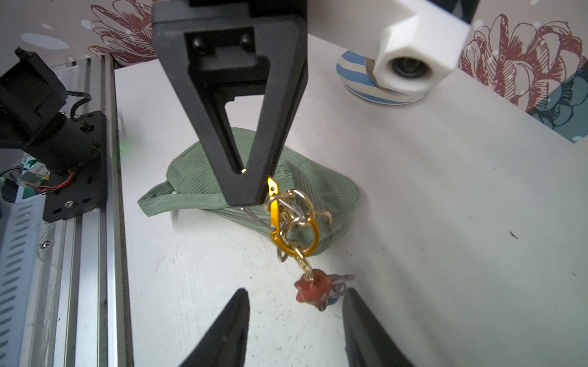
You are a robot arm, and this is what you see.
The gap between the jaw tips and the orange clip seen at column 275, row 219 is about 36 millimetres.
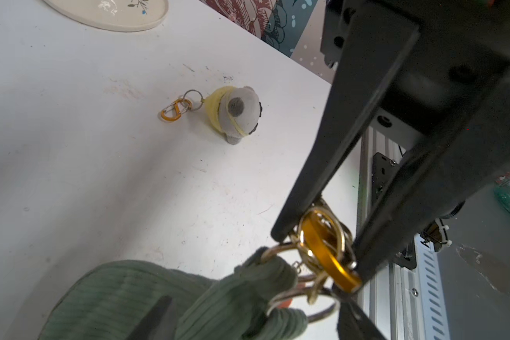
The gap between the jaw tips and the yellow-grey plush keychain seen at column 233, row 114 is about 262 millimetres.
